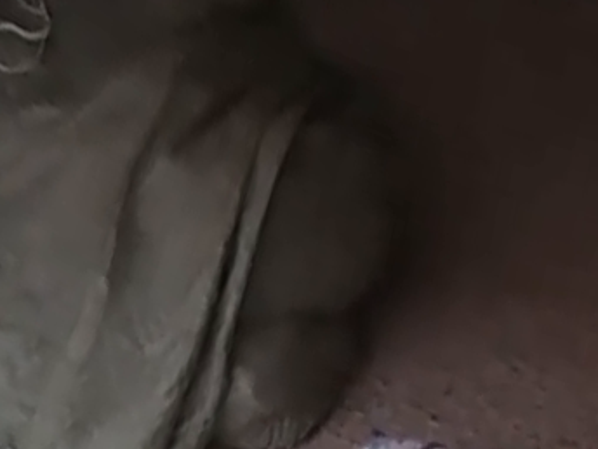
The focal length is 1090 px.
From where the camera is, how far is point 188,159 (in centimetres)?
111.2

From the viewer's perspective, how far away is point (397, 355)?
1262mm

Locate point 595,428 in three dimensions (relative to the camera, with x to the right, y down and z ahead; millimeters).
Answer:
(313, 216, 1122)

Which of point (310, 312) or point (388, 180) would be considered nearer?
point (310, 312)

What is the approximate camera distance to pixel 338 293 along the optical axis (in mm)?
1237

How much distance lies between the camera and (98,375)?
110.1 centimetres

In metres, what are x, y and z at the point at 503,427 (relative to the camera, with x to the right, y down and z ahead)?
(0.221, 0.220, 1.159)

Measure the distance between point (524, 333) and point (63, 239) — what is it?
0.54m

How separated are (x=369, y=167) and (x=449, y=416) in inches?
12.26

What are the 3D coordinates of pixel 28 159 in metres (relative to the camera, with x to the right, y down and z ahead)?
(-0.288, -0.069, 1.215)

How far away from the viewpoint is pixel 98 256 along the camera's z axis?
1164mm

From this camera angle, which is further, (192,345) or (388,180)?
(388,180)

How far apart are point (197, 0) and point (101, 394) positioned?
53.3 centimetres

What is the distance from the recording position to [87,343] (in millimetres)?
1105

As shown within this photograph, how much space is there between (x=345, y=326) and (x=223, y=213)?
21.7 cm

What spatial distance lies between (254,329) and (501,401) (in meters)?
0.28

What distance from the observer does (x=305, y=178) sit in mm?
1198

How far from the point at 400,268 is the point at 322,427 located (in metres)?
0.22

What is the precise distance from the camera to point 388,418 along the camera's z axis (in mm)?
1201

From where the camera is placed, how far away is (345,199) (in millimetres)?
1251
